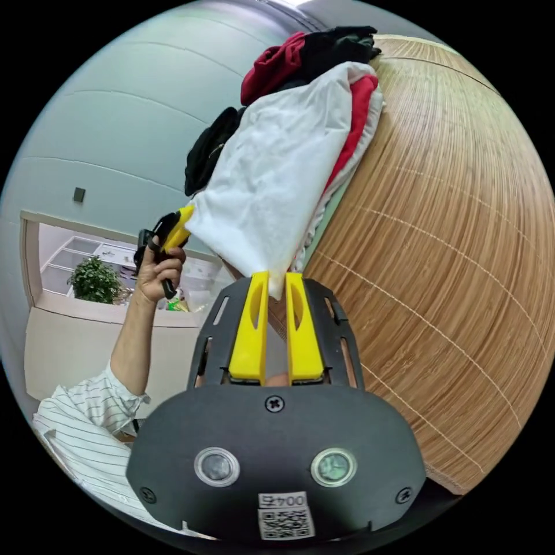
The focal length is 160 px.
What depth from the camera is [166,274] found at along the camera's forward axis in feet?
0.86
